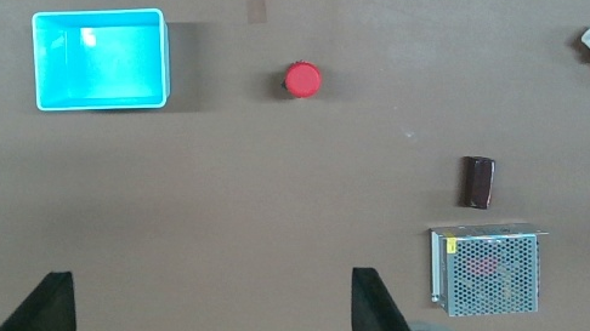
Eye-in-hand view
Guess how far the red button is from the lens. No need to be exact. Tell me briefly.
The depth of the red button is 20 inches.
Before the grasp: does the red button fit within a 0.84 inches grip aperture? (Y/N)
N
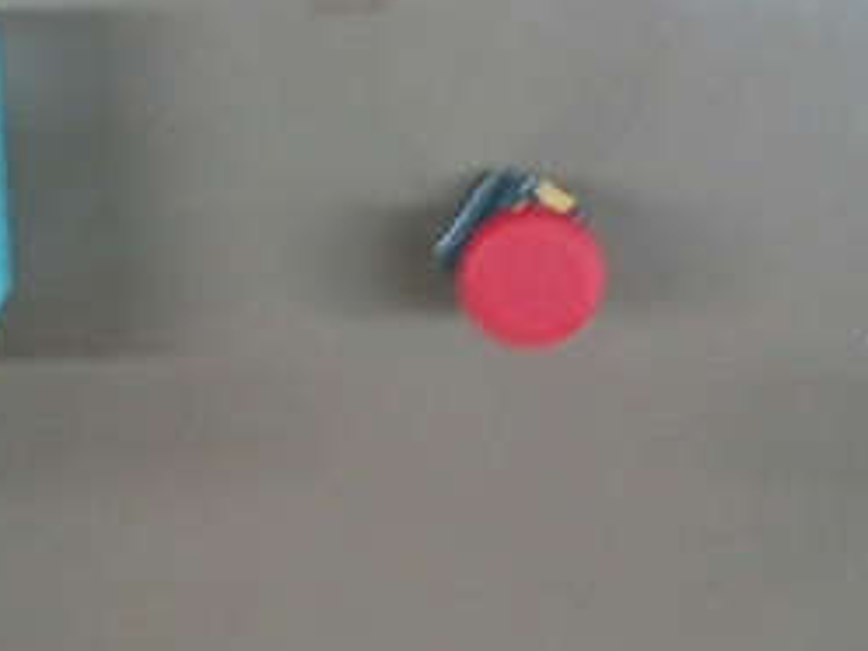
Guess how far the red button is from the lens. No need to be exact. Tell me briefly.
The depth of the red button is 14 inches.
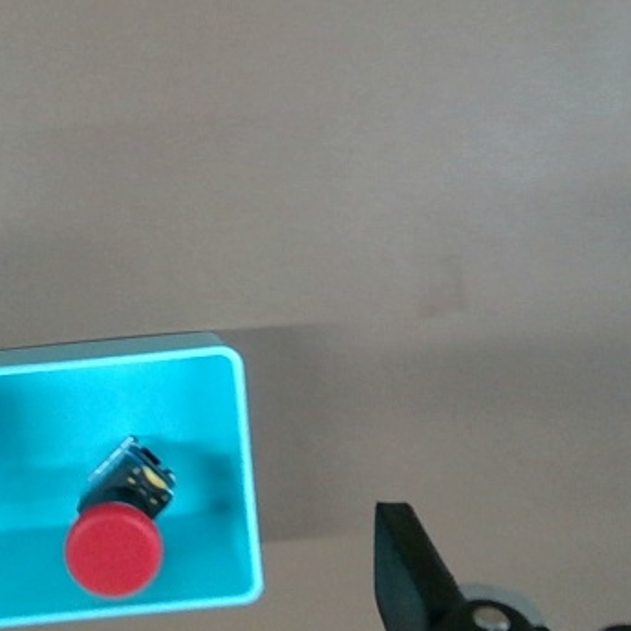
Guess how far the red button is from the lens. No need to be exact. Tell me briefly.
The depth of the red button is 11 inches.
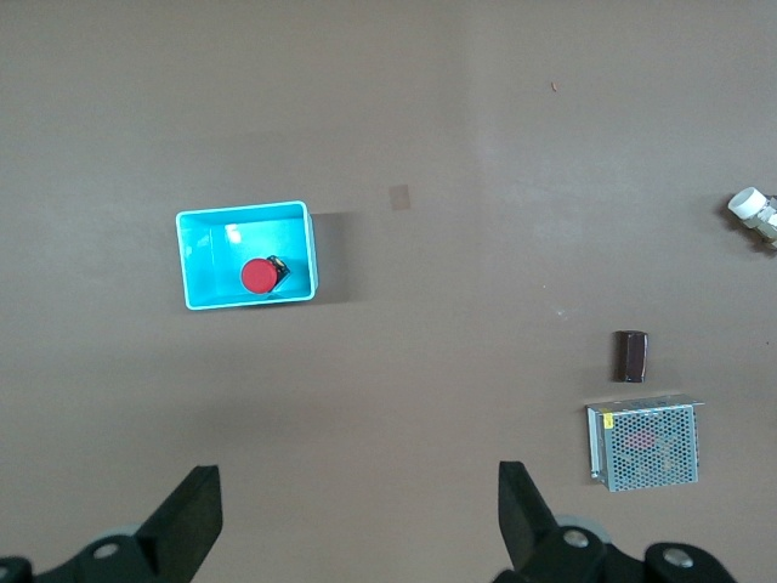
Guess how far the red button is from the lens. No need to be exact. Tell me briefly.
The depth of the red button is 20 inches.
